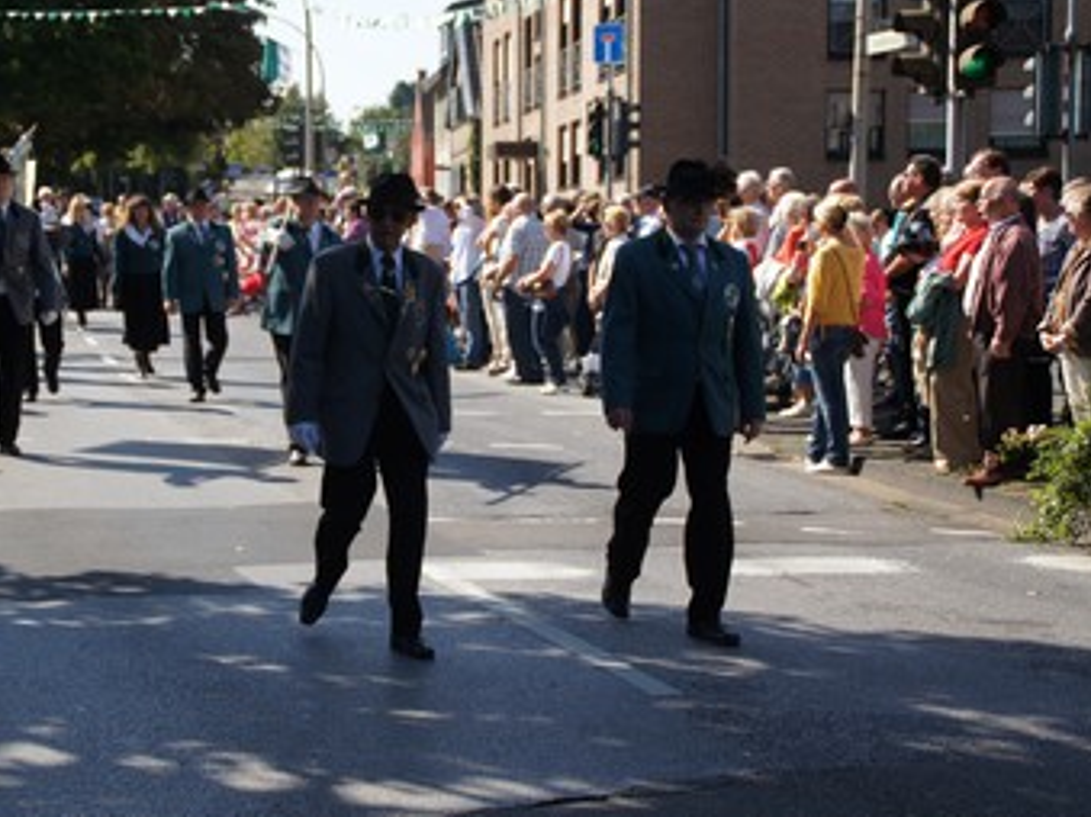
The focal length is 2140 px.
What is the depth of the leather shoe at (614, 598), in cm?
830.0
